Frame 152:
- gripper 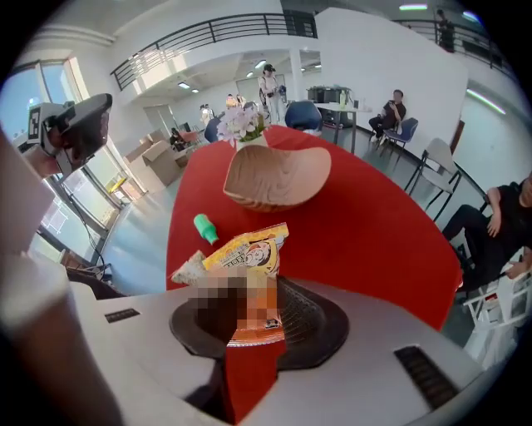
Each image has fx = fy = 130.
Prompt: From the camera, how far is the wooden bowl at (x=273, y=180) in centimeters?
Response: 34.0cm

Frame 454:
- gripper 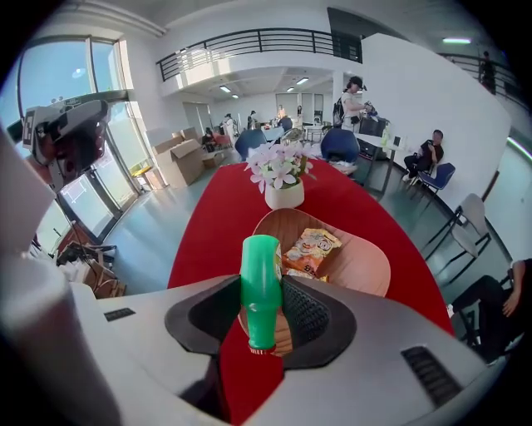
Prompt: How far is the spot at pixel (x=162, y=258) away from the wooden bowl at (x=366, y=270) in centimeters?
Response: 169.2cm

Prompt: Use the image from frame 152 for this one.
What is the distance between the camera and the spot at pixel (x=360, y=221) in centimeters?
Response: 23.8cm

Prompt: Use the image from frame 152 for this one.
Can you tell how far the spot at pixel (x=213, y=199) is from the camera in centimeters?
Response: 35.7cm

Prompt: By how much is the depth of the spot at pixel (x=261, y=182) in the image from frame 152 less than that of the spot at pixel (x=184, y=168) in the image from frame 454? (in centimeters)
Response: 180.5cm

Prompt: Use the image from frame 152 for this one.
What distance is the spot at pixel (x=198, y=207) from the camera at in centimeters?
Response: 34.5cm

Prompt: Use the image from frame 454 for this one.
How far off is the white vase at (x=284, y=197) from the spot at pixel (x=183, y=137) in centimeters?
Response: 341.1cm

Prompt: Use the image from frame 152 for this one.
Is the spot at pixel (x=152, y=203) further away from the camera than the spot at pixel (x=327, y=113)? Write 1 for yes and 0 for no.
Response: 0

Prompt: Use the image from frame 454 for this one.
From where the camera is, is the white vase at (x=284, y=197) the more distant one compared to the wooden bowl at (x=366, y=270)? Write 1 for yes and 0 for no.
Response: 1

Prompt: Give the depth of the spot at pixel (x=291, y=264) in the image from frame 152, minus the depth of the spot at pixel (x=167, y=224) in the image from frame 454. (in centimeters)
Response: -133.4cm

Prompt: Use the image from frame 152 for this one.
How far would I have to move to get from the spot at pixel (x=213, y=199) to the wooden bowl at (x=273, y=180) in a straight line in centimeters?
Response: 18.3cm

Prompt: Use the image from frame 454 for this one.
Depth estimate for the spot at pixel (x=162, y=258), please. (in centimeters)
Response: 114.9cm

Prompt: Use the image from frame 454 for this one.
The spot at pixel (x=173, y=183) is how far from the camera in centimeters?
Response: 228.3cm

